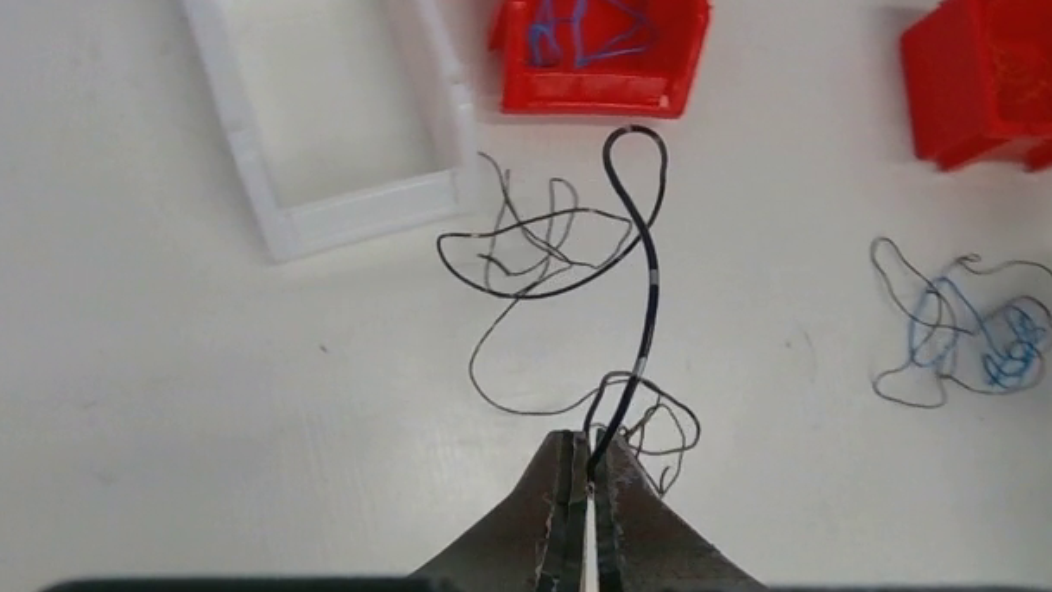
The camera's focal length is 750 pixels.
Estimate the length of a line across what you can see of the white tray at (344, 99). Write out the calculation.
Actual span ≈ 12.3 cm
Edge pixels: (216, 105), (445, 32)
Apparent span = √((445 − 216)² + (105 − 32)²) = 240 px
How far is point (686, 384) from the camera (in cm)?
50.2
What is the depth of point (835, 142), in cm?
55.1
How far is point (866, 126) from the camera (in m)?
0.560
